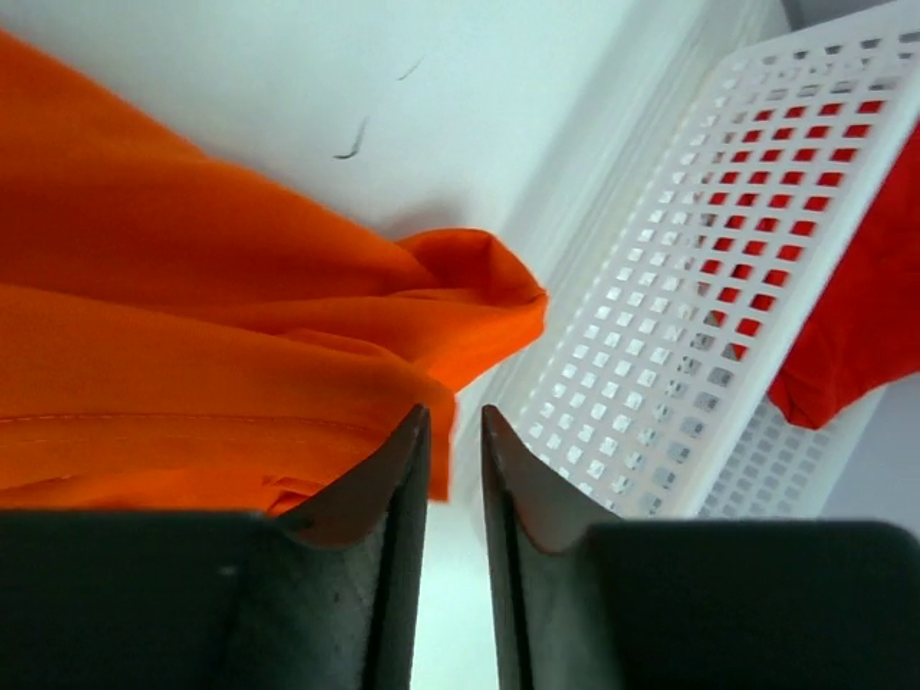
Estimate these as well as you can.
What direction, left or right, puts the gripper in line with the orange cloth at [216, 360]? Left
